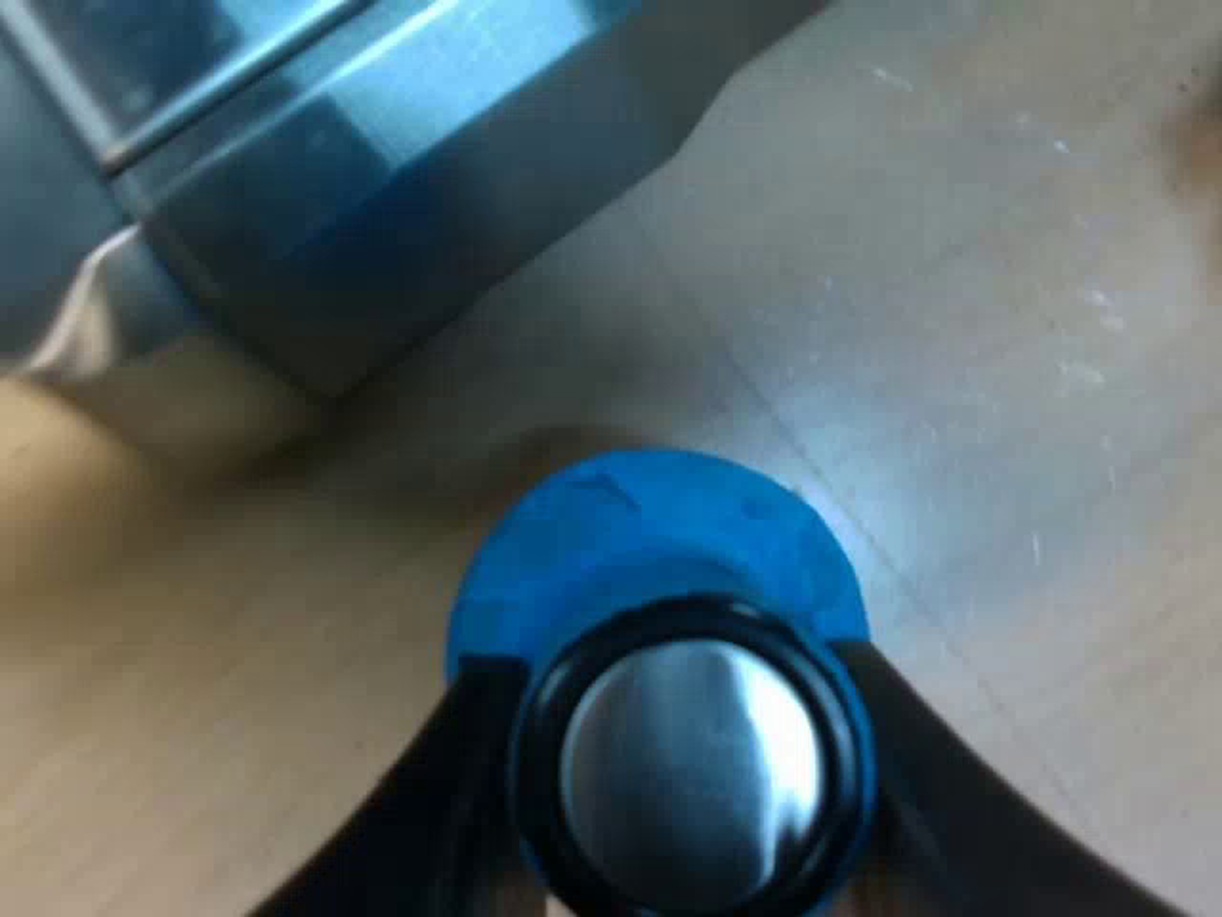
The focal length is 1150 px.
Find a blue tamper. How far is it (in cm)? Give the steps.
Position in the image: (650, 545)
Edge pixels: (461, 585), (832, 532)
Size in the image = √((832 - 461)² + (585 - 532)²) = 375 px
True size ≈ 4.3 cm
Depth = focal length · true size / size in the image = 1150 · 4.3 / 375 = 13.2 cm
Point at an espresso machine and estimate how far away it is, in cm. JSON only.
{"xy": [382, 191], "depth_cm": 12.0}
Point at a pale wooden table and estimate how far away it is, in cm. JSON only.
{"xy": [993, 287], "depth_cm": 17.7}
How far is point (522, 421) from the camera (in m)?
0.170
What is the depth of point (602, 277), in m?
0.172
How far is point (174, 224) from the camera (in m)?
0.112
